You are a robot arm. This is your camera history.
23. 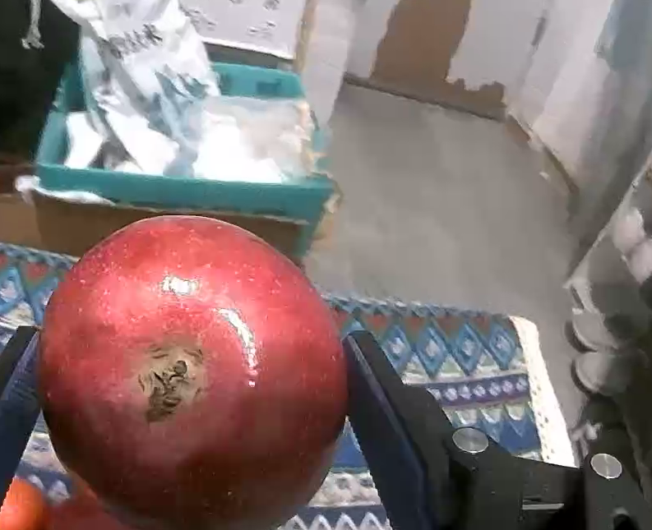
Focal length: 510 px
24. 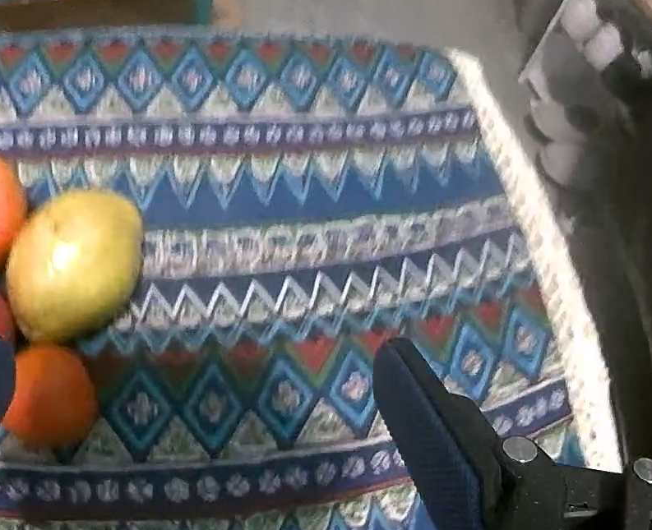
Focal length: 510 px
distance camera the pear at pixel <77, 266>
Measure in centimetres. 19.3 cm
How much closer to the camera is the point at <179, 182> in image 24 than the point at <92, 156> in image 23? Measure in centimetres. 27.7 cm
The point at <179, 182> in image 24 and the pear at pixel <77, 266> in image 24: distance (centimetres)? 11.0 cm
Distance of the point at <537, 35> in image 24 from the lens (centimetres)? 124.4 cm
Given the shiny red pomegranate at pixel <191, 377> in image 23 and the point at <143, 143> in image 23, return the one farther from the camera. the point at <143, 143> in image 23
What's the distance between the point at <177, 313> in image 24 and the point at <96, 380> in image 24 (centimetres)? 5.6 cm
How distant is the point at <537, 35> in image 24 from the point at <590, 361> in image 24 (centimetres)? 125.9 cm
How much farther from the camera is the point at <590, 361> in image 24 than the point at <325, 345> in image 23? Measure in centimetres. 18.1 cm
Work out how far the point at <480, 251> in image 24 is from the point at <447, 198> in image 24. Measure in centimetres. 4.2 cm
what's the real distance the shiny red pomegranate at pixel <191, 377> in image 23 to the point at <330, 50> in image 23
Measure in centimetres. 114.7 cm
